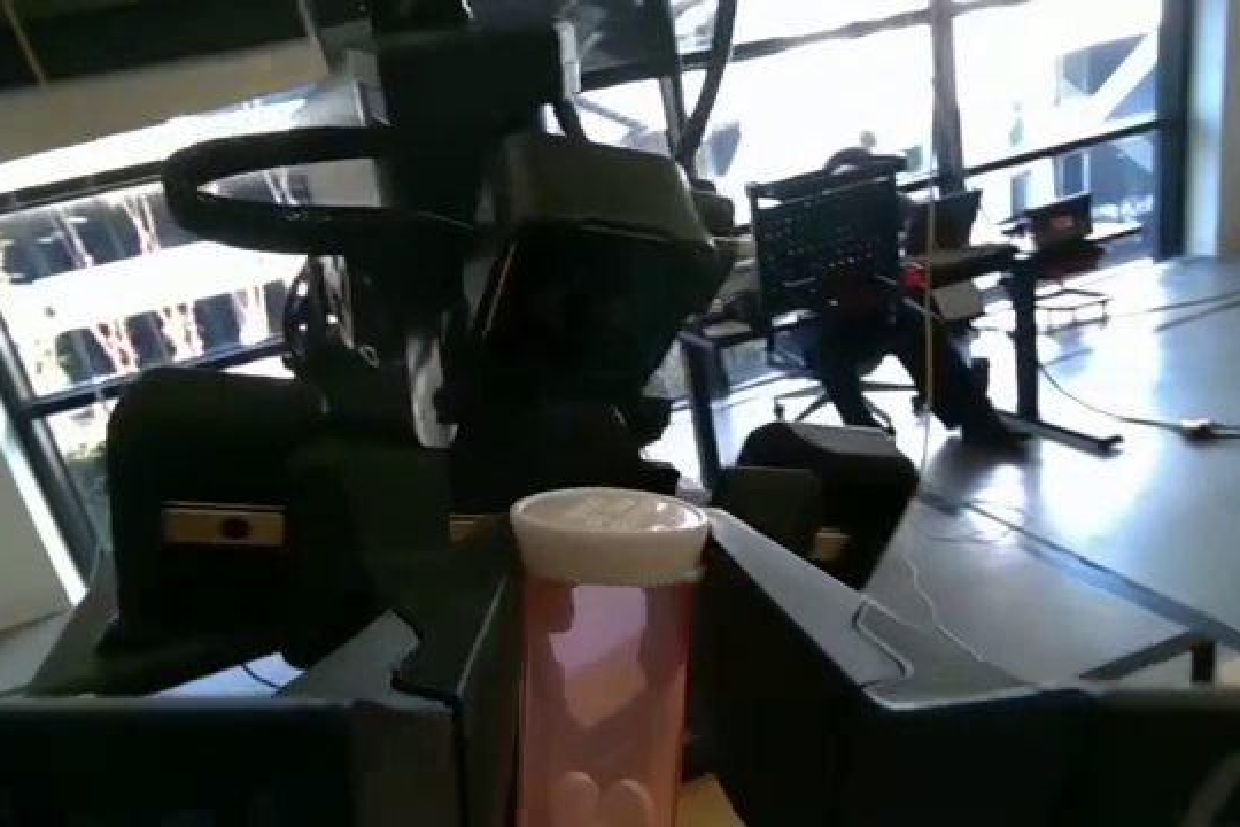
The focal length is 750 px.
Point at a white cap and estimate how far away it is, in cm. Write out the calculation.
Pixel: (602, 536)
Edge pixels: (515, 536), (706, 536)
Apparent size = 706 - 515 = 191 px
Real size: about 2.4 cm
Distance from the camera = focal length * real size / apparent size = 750 * 2.4 / 191 = 9.4 cm
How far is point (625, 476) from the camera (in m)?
0.180
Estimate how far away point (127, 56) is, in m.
2.958
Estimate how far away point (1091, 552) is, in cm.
210.4
